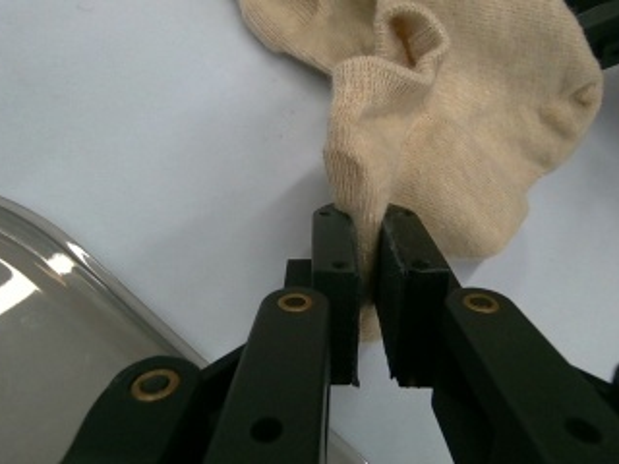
The estimated depth of the sock near column 449, row 124 from the camera is 0.112 meters.
The distance between the camera and pixel column 577, row 118 comes out to 0.119 meters.
Seen from the camera, pixel column 202, row 358 lies at a depth of 0.105 meters.
Between pixel column 571, row 211 and pixel column 418, row 58, the one that comes first in depth is pixel column 418, row 58.
The camera sees pixel column 178, row 285 at a depth of 0.109 meters.
Pixel column 103, row 263 appears at a camera distance of 0.105 meters.
From the viewpoint of this photo, pixel column 430, row 145 is 0.109 meters away.
